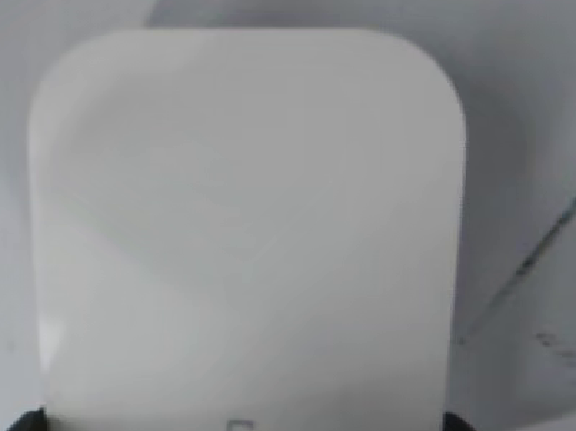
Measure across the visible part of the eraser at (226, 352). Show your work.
Physical size: about 5.9 cm
Opposite edges: (40, 352), (448, 352)
Size in the image = 448 - 40 = 408 px
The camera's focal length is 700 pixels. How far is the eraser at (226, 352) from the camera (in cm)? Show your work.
Depth = focal length * physical size / size in the image = 700 * 5.9 / 408 = 10.1 cm
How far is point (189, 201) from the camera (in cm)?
9.6
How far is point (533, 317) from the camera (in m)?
0.14
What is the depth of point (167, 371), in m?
0.10
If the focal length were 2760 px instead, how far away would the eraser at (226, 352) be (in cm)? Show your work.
Depth = focal length * physical size / size in the image = 2760 * 5.9 / 408 = 39.9 cm
